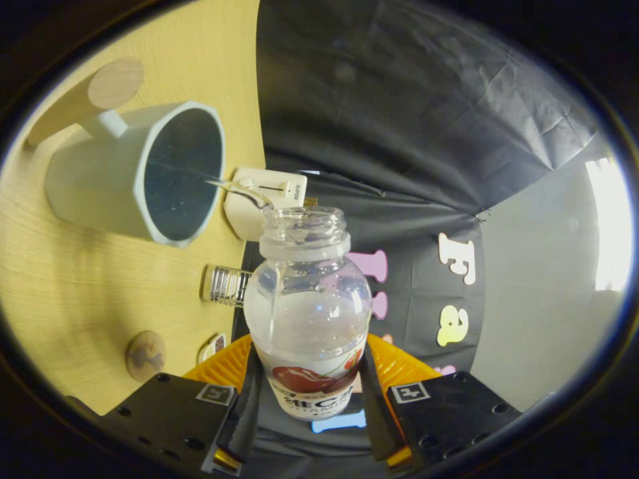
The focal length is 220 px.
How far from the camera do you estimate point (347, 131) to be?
0.864 metres

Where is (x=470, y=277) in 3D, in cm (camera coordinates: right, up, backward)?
(92.9, -25.3, -109.3)

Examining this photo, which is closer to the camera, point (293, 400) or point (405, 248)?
point (293, 400)

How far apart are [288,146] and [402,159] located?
0.572 m

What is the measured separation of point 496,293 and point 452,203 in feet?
2.570

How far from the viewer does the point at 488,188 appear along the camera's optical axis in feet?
3.383

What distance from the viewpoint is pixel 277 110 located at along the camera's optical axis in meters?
0.757

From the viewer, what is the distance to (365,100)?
685 mm

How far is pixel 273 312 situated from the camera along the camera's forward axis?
9.0 centimetres

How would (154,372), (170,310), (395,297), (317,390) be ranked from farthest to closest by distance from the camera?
(395,297) > (170,310) > (154,372) > (317,390)

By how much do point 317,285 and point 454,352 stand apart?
4.135 feet

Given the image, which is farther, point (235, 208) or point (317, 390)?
point (235, 208)

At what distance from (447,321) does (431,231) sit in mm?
601

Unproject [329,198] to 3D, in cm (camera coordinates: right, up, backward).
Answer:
(5.1, 24.4, -111.7)

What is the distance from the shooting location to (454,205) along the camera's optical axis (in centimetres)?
126.0

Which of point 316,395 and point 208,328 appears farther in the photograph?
point 208,328

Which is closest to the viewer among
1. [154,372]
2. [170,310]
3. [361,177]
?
[154,372]

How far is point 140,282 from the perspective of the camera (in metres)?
0.198

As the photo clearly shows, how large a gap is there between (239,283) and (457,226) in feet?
4.588

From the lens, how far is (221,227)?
18.67 inches

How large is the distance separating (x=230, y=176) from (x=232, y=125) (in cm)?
15.6

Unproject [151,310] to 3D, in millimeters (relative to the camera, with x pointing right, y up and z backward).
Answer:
(-224, -106, -212)

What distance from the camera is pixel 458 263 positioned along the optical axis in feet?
3.657
